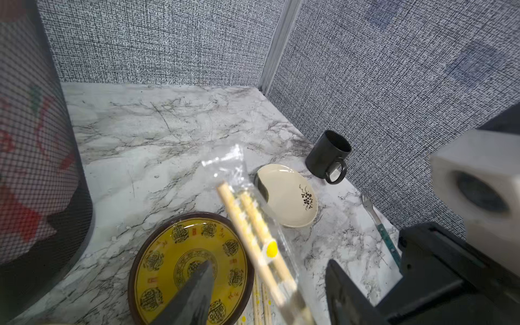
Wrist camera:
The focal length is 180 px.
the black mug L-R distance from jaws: Right 15.4 cm
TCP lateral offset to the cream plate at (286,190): Right 4.4 cm
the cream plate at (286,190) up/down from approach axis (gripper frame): Down 13.6 cm
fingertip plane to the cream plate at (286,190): 26.8 cm
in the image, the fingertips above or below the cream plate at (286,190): Below
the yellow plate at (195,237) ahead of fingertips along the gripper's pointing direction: 12.9 cm
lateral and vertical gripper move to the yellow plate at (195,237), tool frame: Left 10.2 cm and down 11.9 cm
